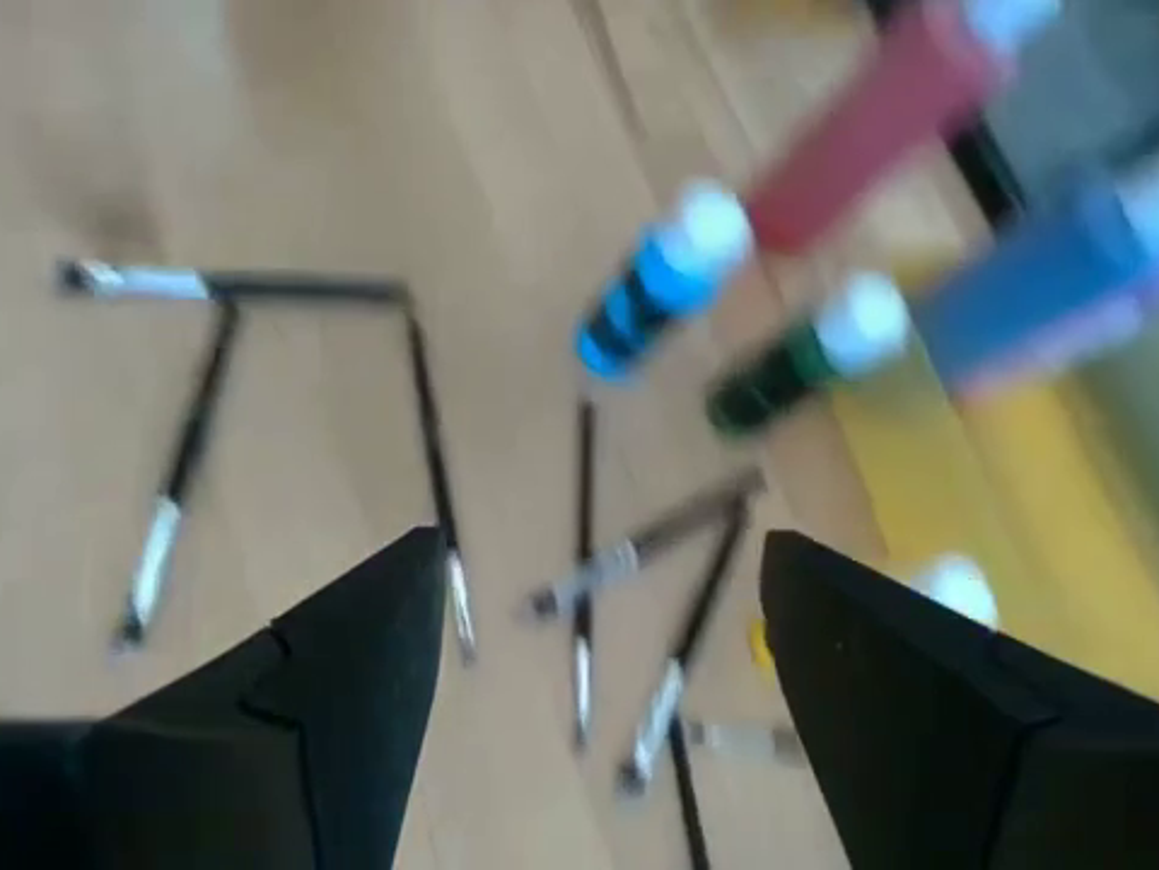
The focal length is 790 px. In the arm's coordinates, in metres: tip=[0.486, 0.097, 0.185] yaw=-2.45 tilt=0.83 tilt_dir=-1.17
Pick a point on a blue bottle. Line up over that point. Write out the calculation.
Blue bottle: pixel (696, 250)
Spot straight below the gripper: (405, 695)
Offset right in the picture ≈ 0.079 m
Offset up in the picture ≈ 0.144 m
Picture right, in the arm's axes = (cos(yaw), sin(yaw)) = (cos(-2.45), sin(-2.45)) = (-0.770, -0.638)
Picture up, in the arm's axes = (-sin(yaw), cos(yaw)) = (0.638, -0.770)
Move = offset right * picture right + offset up * picture up = 0.079 * (-0.770, -0.638) + 0.144 * (0.638, -0.770) = (0.031, -0.161) m
Goal = tip + move = (0.486, 0.097) + (0.031, -0.161) = (0.517, -0.064) m
Length of the move = sqrt(0.031^2 + (-0.161)^2) = 0.164 m
Already lined up (within 0.02 m)? 0.164 >= 0.02, so no
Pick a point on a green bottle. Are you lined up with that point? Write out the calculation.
Green bottle: pixel (846, 339)
Spot straight below the gripper: (405, 695)
Offset right in the picture ≈ 0.143 m
Offset up in the picture ≈ 0.122 m
Picture right, in the arm's axes = (cos(yaw), sin(yaw)) = (cos(-2.45), sin(-2.45)) = (-0.770, -0.638)
Picture up, in the arm's axes = (-sin(yaw), cos(yaw)) = (0.638, -0.770)
Move = offset right * picture right + offset up * picture up = 0.143 * (-0.770, -0.638) + 0.122 * (0.638, -0.770) = (-0.032, -0.185) m
Goal = tip + move = (0.486, 0.097) + (-0.032, -0.185) = (0.454, -0.088) m
Length of the move = sqrt((-0.032)^2 + (-0.185)^2) = 0.188 m
Lined up (within 0.02 m)? 0.188 >= 0.02, so no
